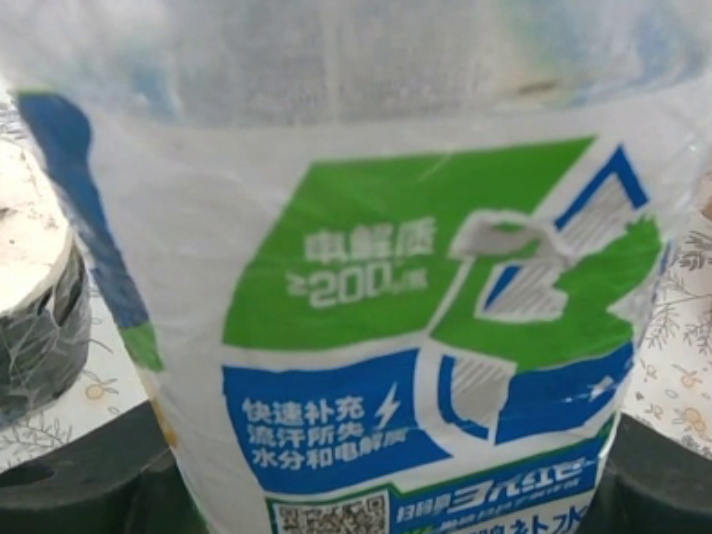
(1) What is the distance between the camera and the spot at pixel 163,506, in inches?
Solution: The camera is 3.0 inches from the spot at pixel 163,506.
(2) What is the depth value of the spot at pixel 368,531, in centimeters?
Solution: That's 6.7 centimeters.
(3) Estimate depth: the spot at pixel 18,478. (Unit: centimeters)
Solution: Estimated at 7.5 centimeters.
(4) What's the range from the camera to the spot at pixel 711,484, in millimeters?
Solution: 72 millimeters from the camera.
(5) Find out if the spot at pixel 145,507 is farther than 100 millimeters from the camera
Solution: No.
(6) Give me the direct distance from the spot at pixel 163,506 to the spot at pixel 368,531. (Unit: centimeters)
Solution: 2.4 centimeters or so.
